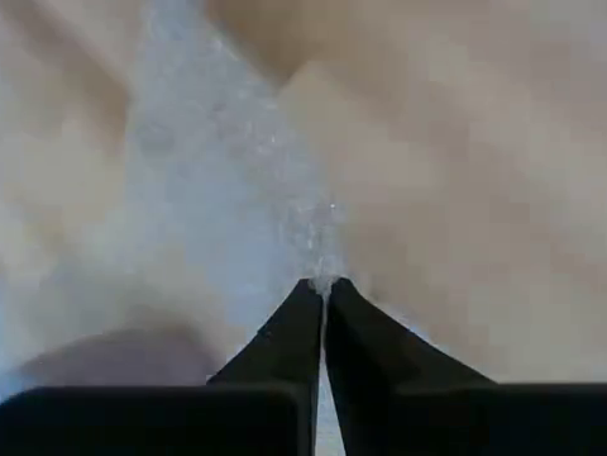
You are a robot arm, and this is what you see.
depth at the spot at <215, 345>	258 millimetres
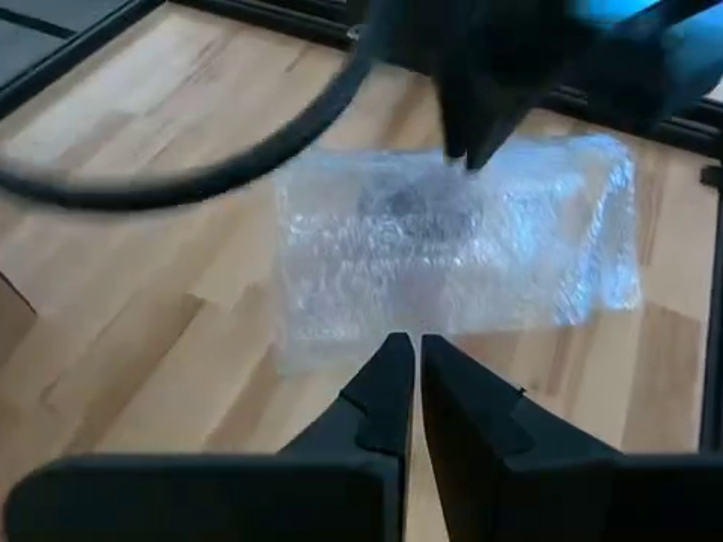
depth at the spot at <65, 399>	359 millimetres
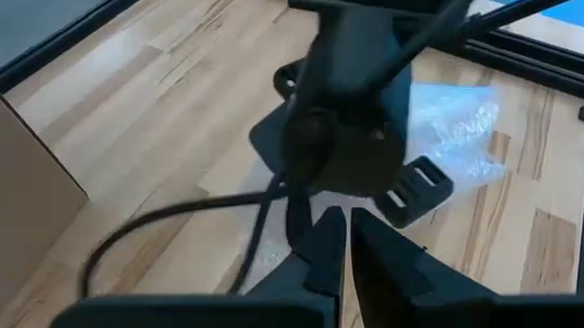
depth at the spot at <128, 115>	476 millimetres
